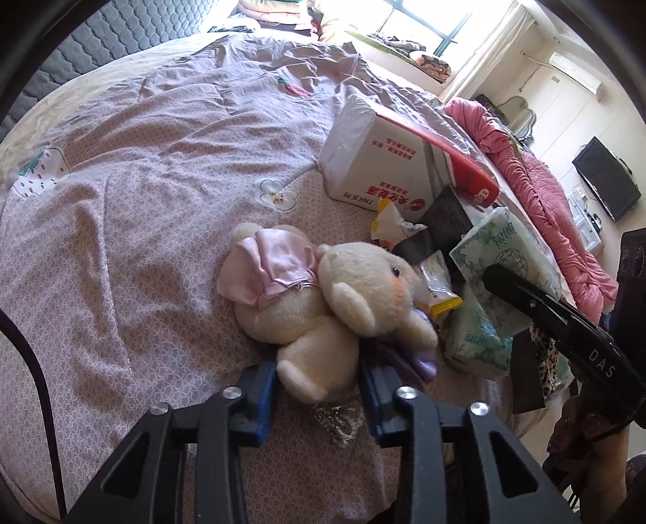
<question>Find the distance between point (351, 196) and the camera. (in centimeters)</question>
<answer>It's about 20.1 centimeters away.</answer>
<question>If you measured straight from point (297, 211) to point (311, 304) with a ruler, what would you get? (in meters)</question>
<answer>Estimated: 0.087 meters.</answer>
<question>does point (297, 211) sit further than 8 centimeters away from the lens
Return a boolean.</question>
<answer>true</answer>
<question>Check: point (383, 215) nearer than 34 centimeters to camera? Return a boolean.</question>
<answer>true</answer>
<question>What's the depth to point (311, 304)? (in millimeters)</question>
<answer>It's 104 millimeters away.</answer>
